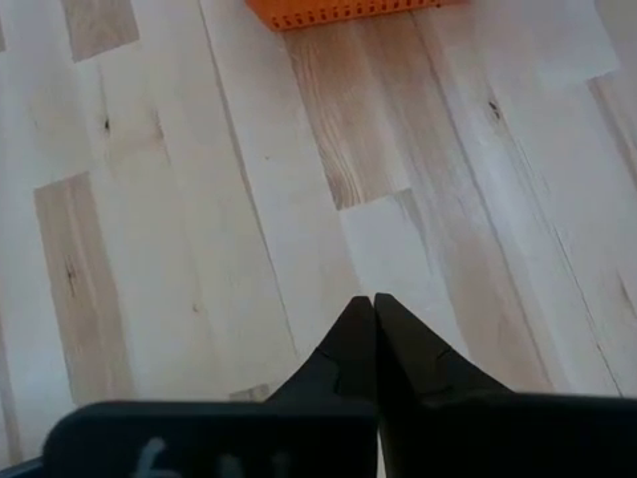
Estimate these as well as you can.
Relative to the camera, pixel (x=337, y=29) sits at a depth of 258 millimeters.
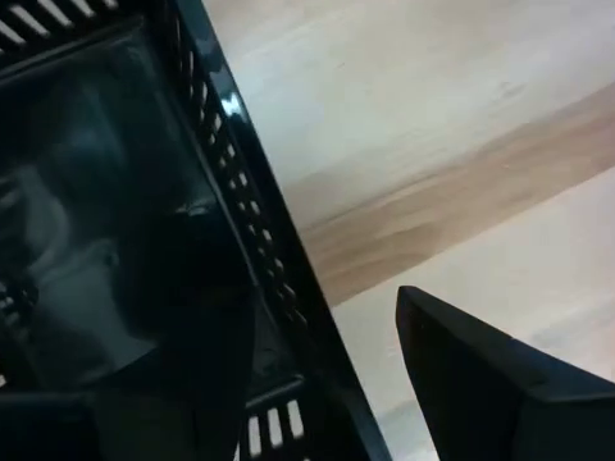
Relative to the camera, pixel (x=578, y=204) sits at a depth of 157 millimeters.
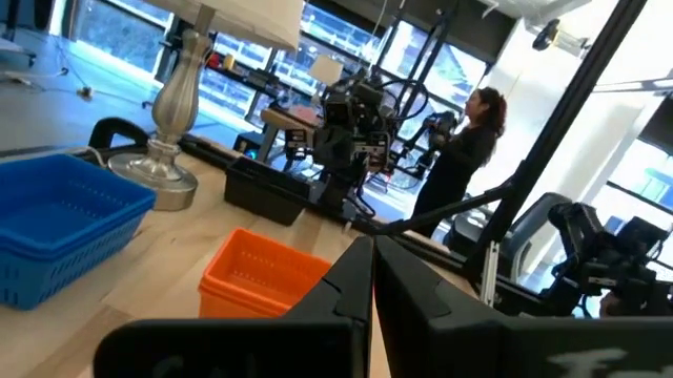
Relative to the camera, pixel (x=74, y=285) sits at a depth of 313 millimeters.
